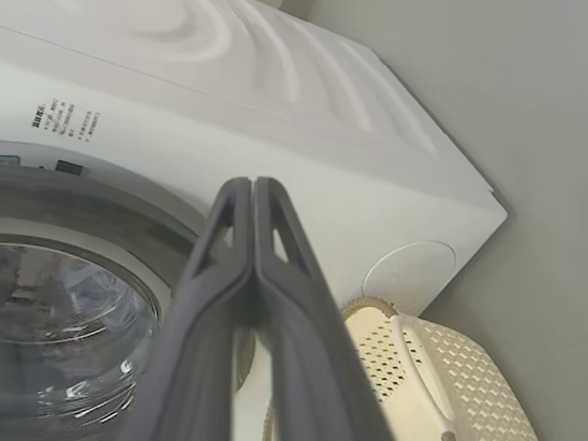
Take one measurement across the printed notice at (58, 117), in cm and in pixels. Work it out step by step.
Actual size ≈ 4.8 cm
Endpoints: (36, 110), (95, 129)
Size in pixels = sqrt((95 - 36)^2 + (129 - 110)^2) = 62 px
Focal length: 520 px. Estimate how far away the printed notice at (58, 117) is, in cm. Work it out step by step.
Distance = focal length * actual size / size in pixels = 520 * 4.8 / 62 = 40.3 cm
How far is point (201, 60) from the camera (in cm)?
55.6
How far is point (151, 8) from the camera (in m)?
0.614
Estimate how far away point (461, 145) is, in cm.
69.7
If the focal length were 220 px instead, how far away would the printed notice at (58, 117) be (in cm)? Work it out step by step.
Distance = focal length * actual size / size in pixels = 220 * 4.8 / 62 = 17.0 cm
